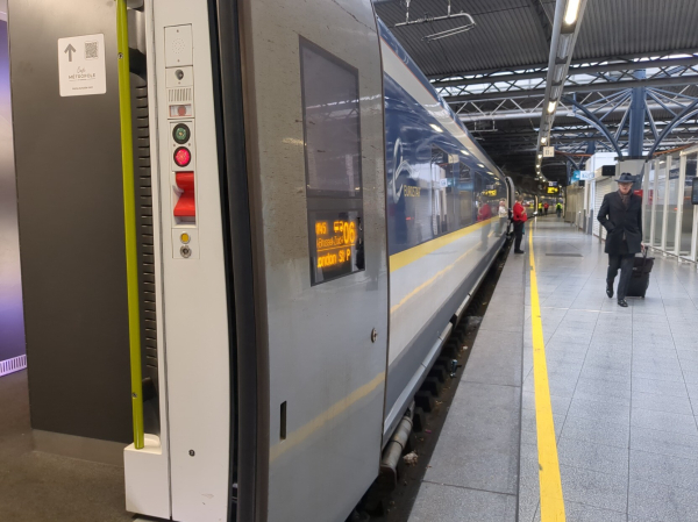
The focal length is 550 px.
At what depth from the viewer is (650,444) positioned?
12.4 feet

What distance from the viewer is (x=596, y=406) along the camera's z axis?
4.46m

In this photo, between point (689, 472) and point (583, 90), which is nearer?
point (689, 472)

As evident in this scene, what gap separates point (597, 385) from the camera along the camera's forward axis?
4.94 meters

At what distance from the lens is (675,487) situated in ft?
10.6

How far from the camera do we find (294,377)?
1838 mm

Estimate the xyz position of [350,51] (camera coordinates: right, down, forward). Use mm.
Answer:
(7, -876, 2316)

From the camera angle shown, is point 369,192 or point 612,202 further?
point 612,202

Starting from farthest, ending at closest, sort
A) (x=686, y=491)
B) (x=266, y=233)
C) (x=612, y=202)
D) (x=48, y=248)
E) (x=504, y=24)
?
(x=504, y=24)
(x=612, y=202)
(x=686, y=491)
(x=48, y=248)
(x=266, y=233)

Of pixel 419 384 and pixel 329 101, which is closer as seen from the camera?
pixel 329 101

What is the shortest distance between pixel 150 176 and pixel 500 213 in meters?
15.0

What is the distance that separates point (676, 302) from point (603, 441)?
592 cm

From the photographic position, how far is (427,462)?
4027mm

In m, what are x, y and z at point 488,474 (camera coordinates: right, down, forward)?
(0.85, 1.30, 3.37)

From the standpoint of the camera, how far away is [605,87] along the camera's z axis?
1537cm

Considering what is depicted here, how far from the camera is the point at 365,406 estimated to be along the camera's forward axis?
2465 mm

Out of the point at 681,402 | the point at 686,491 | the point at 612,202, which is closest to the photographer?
the point at 686,491

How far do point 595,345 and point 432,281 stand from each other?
2694 mm

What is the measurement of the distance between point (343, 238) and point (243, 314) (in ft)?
2.17

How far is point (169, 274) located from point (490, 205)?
11.2 metres

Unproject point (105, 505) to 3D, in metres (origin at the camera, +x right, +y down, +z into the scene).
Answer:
(-0.98, 0.98, 2.23)

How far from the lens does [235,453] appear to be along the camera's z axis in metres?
1.78

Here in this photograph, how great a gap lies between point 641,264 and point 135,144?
8533mm
